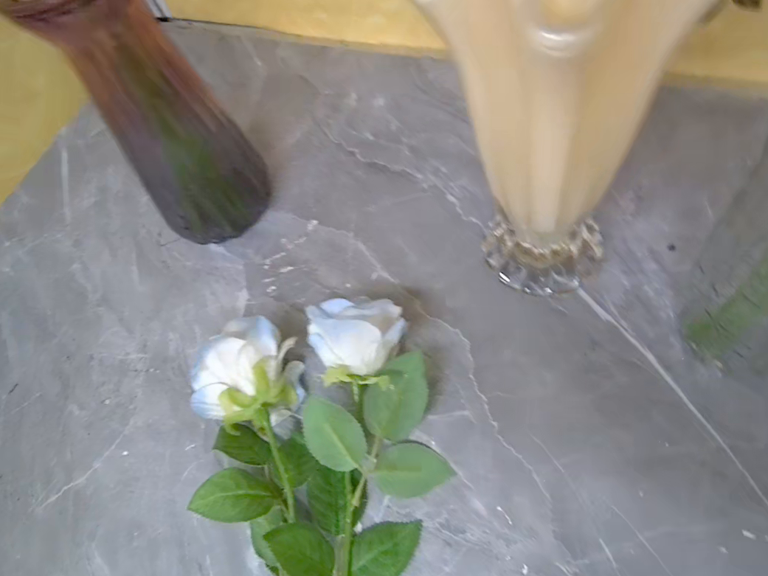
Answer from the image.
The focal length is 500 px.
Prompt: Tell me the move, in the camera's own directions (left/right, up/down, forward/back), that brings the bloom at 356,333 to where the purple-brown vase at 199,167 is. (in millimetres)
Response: left 131 millimetres, up 123 millimetres, forward 72 millimetres

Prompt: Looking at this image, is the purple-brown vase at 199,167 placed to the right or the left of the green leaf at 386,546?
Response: left

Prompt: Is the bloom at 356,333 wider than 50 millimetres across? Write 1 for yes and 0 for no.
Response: 1

